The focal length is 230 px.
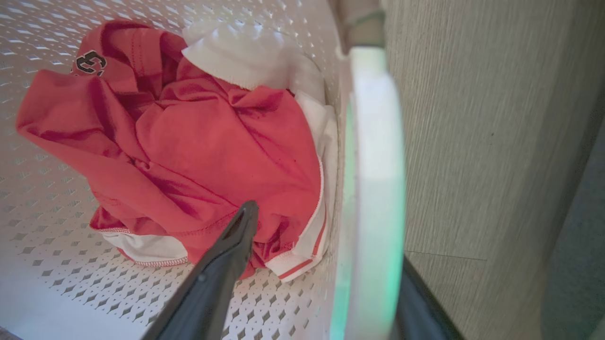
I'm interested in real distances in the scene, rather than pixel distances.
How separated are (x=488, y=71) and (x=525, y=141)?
0.08 metres

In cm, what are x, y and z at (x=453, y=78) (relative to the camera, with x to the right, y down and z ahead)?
(12.5, -7.5, 18.9)

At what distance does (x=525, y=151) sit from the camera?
20.5 cm

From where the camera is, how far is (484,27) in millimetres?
175

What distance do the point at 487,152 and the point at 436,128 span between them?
0.05m

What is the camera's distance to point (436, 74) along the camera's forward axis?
19.1 cm

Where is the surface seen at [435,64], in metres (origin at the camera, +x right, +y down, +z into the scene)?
(0.110, -0.086, 0.189)

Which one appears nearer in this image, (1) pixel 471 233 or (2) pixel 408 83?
(2) pixel 408 83

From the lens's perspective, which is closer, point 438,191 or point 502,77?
point 502,77

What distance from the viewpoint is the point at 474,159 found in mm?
207

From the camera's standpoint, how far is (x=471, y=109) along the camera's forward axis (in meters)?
0.20

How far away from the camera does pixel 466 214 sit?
221 mm

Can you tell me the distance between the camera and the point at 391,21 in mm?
190

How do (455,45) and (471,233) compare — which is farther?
(471,233)

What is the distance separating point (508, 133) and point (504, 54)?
0.07 m

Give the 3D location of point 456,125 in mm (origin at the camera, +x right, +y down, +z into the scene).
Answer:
(135, -38, 201)

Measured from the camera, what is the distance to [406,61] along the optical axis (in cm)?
19.2

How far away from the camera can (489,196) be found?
21.3 centimetres

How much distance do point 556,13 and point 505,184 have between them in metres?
0.14

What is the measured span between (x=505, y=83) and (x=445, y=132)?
58 millimetres
